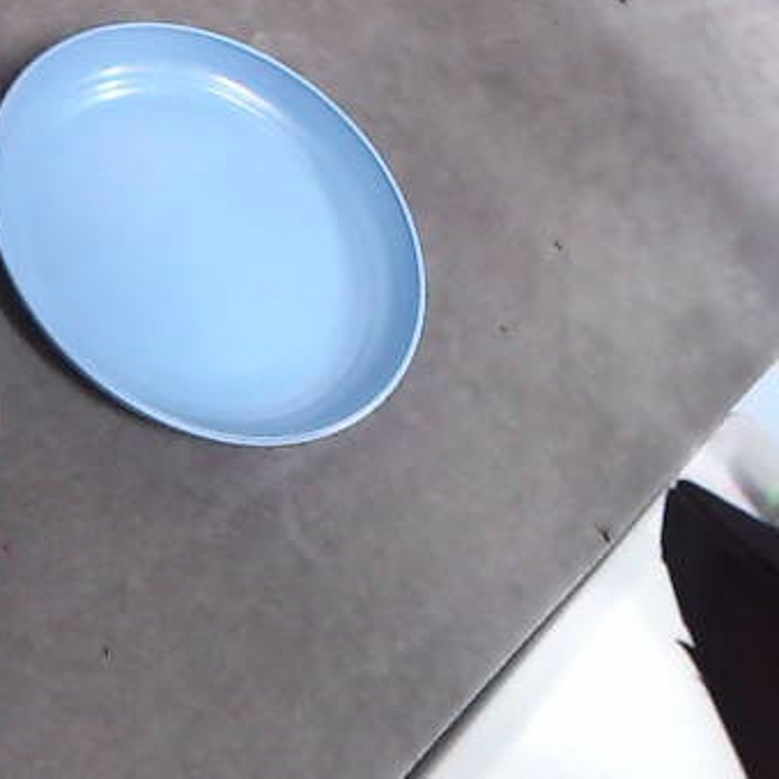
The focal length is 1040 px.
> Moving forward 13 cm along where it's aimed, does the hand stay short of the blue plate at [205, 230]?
yes
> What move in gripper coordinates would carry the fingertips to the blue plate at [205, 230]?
left by 3.4 cm, then down by 7.2 cm, then forward by 31.9 cm
